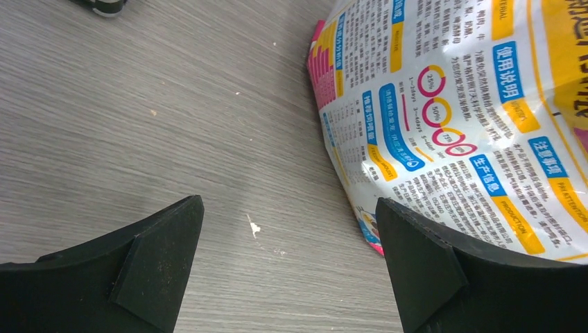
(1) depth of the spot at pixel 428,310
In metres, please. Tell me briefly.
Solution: 0.094 metres or so.
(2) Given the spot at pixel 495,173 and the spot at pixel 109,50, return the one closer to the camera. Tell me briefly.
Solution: The spot at pixel 495,173, by the look of it.
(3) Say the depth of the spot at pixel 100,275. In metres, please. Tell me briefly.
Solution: Roughly 0.072 metres.
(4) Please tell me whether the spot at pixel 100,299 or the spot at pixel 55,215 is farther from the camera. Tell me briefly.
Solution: That would be the spot at pixel 55,215.
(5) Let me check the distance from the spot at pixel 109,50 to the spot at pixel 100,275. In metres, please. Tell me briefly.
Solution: Somewhere around 0.221 metres.
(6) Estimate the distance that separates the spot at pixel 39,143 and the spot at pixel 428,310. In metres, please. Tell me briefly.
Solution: I get 0.251 metres.
